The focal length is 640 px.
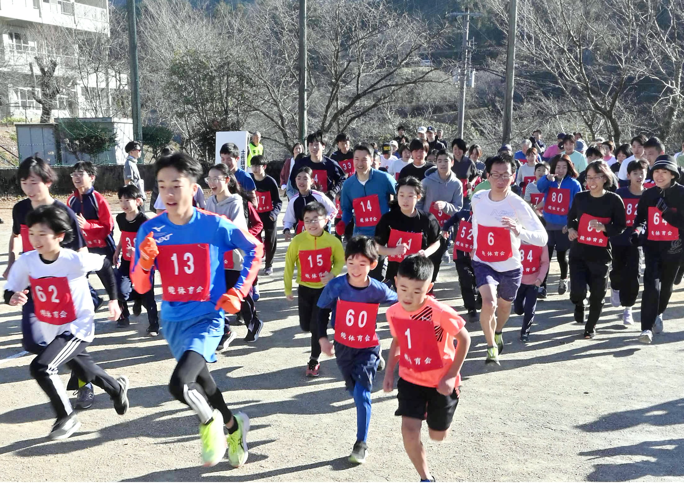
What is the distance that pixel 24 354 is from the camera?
6387mm

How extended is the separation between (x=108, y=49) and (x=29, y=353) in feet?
97.1

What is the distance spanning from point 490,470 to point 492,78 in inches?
1278

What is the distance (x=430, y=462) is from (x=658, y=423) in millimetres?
1891

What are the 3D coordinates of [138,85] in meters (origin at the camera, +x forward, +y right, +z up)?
(19.92, -6.35, 4.86)

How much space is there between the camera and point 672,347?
6.61 meters

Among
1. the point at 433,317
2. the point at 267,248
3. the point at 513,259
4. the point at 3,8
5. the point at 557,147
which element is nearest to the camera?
the point at 433,317

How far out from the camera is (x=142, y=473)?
4.01m

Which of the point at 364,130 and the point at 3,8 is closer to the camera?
the point at 364,130

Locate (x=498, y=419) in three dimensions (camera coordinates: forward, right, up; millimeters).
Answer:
(4824, 1181, -1343)

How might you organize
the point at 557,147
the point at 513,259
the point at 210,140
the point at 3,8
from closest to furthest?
the point at 513,259 < the point at 557,147 < the point at 210,140 < the point at 3,8

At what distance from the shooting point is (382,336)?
6.93 meters

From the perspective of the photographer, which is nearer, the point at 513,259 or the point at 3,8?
the point at 513,259

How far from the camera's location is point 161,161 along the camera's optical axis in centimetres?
391

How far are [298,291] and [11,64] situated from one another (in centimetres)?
3260

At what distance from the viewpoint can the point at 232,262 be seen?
21.2 feet

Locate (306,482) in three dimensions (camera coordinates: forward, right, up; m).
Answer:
(3.91, -0.22, -1.47)

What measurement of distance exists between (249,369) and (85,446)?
1.86 m

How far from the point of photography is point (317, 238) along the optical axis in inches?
226

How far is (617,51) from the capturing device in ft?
63.7

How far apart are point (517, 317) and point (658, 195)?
2131 mm

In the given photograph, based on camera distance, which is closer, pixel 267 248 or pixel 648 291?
pixel 648 291

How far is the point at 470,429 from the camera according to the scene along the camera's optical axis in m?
4.66
